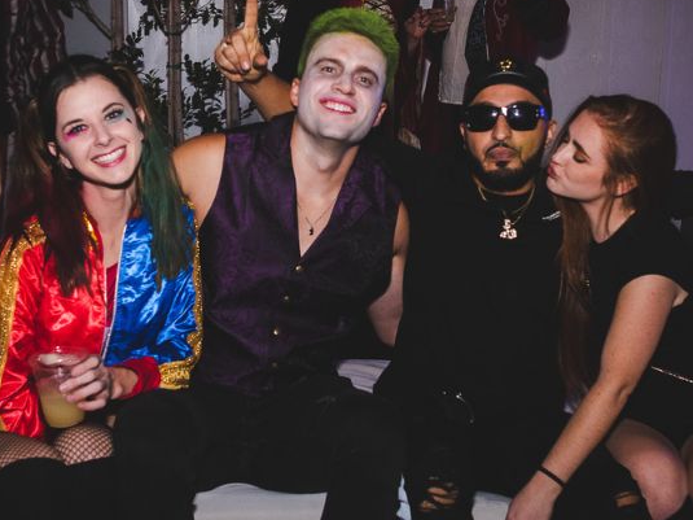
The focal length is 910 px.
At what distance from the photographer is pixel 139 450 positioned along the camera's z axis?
5.94 ft

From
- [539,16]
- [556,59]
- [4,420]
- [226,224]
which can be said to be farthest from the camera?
[556,59]

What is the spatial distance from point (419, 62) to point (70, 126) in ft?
9.54

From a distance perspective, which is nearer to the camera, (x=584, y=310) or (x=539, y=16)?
(x=584, y=310)

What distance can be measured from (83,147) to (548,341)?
1213 mm

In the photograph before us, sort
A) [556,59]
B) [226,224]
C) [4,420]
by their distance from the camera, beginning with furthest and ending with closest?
[556,59]
[226,224]
[4,420]

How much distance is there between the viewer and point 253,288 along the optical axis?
2.30 metres

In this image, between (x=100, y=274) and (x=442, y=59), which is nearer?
(x=100, y=274)

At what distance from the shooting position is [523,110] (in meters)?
2.25

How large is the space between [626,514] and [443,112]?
3.10m

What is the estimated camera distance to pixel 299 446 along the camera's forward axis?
6.84ft

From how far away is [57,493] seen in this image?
5.85ft

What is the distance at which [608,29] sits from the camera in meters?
5.90

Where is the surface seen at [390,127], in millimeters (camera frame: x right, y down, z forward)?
(230, -704, 4899)

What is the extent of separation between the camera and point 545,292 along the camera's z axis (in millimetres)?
2243

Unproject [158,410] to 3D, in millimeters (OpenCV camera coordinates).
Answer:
(-419, 335, 1987)

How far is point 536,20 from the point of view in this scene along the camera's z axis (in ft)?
13.8

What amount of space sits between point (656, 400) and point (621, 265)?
1.22 ft

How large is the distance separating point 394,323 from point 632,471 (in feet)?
2.54

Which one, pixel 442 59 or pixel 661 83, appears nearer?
pixel 442 59

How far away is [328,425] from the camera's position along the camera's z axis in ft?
6.74

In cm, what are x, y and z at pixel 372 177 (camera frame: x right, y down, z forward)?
(7, -22, 244)

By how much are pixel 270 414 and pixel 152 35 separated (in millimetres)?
3690
